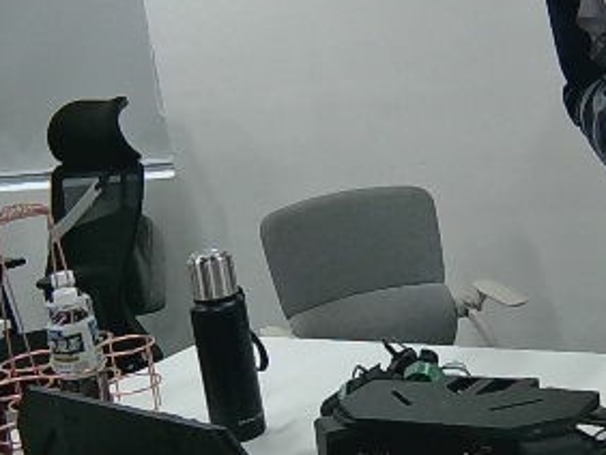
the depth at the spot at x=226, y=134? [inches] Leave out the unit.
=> 124.4
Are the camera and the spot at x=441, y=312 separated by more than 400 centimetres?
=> No.
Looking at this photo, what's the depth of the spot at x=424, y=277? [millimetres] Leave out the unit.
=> 2387
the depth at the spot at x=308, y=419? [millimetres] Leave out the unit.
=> 1294
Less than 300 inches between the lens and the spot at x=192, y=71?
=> Yes.
